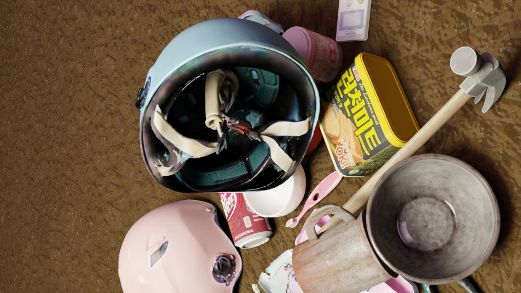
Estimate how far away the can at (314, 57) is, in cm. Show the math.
Edge pixels: (292, 26), (331, 80)
Real size ≈ 9.5 cm
Size in the image = √((331 - 292)² + (80 - 26)²) = 67 px
Focal length ≈ 500 px
Depth = focal length · real size / size in the image = 500 · 9.5 / 67 = 70.9 cm
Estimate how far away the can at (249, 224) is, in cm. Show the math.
Edge pixels: (237, 192), (254, 247)
Real size ≈ 9.4 cm
Size in the image = √((254 - 237)² + (247 - 192)²) = 58 px
Depth = focal length · real size / size in the image = 500 · 9.4 / 58 = 81.0 cm
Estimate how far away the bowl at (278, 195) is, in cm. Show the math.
Edge pixels: (247, 205), (306, 177)
Real size ≈ 10.1 cm
Size in the image = √((306 - 247)² + (205 - 177)²) = 65 px
Depth = focal length · real size / size in the image = 500 · 10.1 / 65 = 77.7 cm
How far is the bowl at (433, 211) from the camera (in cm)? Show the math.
Edge pixels: (365, 219), (500, 219)
Real size ≈ 15.7 cm
Size in the image = 500 - 365 = 135 px
Depth = focal length · real size / size in the image = 500 · 15.7 / 135 = 58.1 cm
